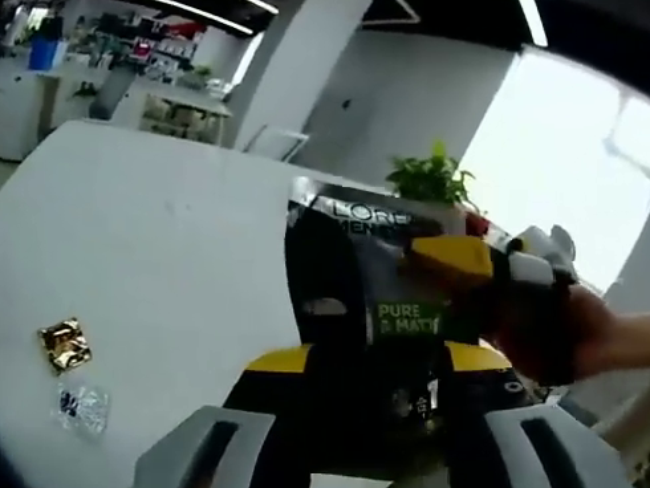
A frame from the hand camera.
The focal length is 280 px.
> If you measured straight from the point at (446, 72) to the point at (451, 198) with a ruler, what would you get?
214.9 cm.
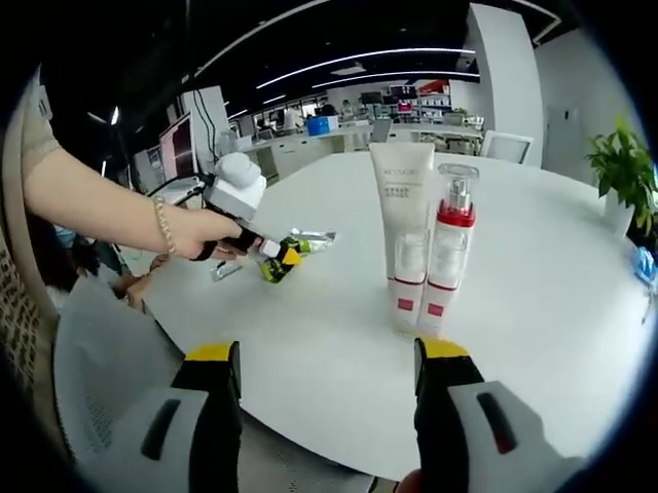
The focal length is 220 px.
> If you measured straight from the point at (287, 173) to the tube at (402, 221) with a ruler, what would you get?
308.9 cm.
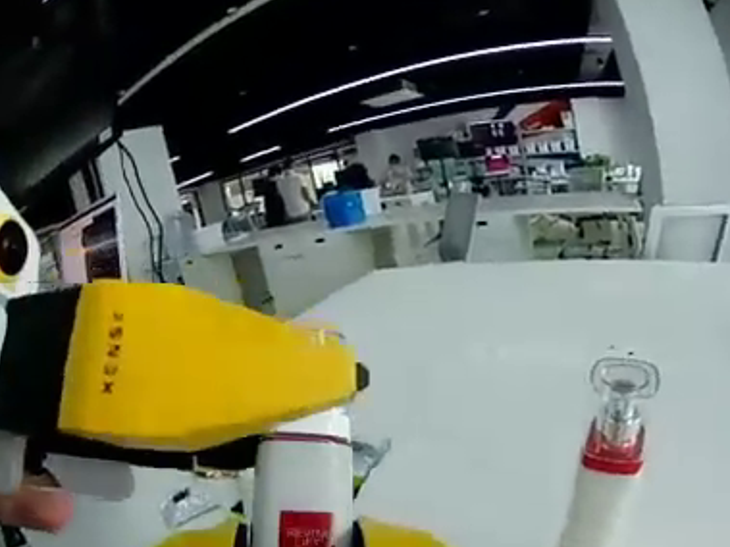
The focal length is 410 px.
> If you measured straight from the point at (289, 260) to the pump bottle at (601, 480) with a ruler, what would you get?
305.6 cm.
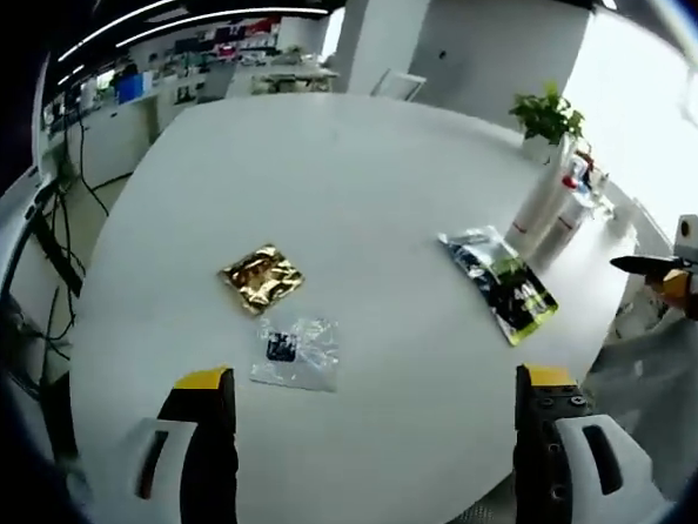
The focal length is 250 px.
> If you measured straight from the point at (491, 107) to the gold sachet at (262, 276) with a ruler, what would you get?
290.6 cm.
